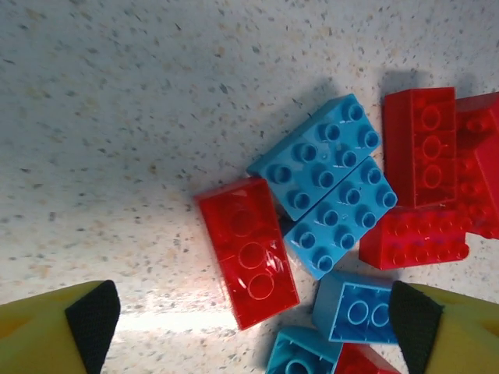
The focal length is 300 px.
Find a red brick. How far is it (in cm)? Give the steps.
Position in the image: (475, 180)
Edges: (477, 97), (477, 234)
Apparent span = 234 - 97 = 137 px
Actual span ≈ 8.4 cm
Depth = focal length × actual span / apparent span = 300 × 8.4 / 137 = 18.4 cm
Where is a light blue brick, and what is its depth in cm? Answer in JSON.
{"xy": [300, 355], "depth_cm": 15.6}
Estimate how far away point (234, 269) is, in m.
0.135
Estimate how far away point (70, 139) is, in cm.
13.0
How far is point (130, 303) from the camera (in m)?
0.144
